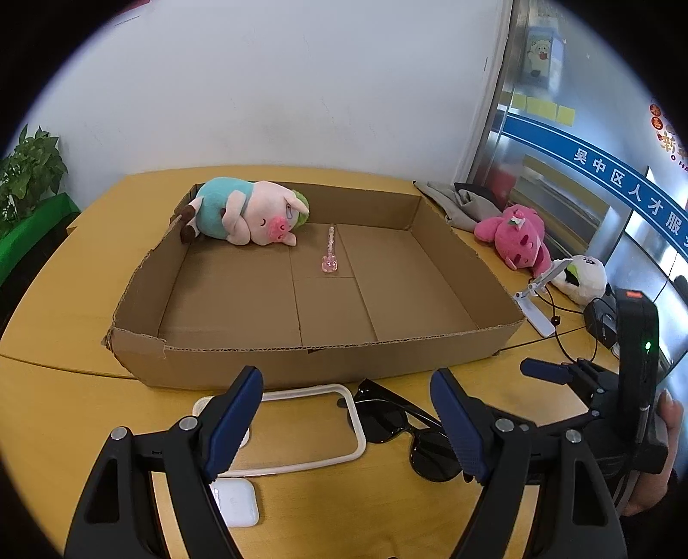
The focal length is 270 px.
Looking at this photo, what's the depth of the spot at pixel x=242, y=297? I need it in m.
0.31 m
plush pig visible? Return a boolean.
true
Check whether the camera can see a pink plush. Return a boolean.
true
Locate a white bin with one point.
I don't see a white bin.
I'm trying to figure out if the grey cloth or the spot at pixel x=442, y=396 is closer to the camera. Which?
the spot at pixel x=442, y=396
